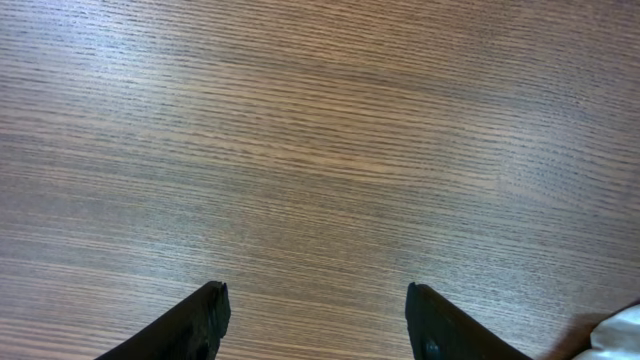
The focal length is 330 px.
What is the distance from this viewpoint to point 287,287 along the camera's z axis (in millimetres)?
202

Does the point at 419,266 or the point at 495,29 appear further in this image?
the point at 419,266

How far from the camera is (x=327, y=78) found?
16.7 cm

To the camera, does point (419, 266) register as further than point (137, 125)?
Yes

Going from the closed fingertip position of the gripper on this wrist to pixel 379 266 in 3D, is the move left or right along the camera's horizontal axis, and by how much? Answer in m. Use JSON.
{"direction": "right", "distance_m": 0.038}

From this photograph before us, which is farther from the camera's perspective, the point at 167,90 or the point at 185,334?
the point at 167,90

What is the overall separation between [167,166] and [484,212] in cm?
18.2

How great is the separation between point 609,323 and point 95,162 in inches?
12.82

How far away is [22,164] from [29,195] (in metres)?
0.019

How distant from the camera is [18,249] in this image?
0.198 m

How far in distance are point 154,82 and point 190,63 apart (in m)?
0.022

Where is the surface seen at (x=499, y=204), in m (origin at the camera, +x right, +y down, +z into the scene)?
(0.104, 0.015, 0.184)

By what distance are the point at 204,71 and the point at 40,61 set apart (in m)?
0.086

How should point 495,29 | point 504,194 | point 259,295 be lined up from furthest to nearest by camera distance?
point 259,295, point 504,194, point 495,29

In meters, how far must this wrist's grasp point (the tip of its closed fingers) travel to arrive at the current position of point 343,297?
0.117

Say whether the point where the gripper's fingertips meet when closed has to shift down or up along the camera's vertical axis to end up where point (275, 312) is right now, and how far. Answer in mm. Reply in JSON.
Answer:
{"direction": "down", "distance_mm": 51}

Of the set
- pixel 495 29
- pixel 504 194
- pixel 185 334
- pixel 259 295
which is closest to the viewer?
pixel 185 334

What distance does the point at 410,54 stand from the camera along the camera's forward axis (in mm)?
163

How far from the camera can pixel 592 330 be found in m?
0.207

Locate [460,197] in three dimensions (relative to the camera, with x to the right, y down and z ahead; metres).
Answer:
(0.081, 0.011, 0.184)

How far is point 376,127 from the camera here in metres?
0.174

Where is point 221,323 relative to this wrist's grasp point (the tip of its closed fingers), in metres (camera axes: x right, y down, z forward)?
(-0.027, 0.007, -0.002)

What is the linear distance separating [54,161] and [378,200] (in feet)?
0.607

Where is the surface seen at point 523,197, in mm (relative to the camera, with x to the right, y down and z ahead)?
(117, 11, 183)

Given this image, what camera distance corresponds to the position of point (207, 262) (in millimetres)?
198

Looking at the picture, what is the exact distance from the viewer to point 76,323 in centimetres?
21.2

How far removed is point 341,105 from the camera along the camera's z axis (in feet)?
0.561
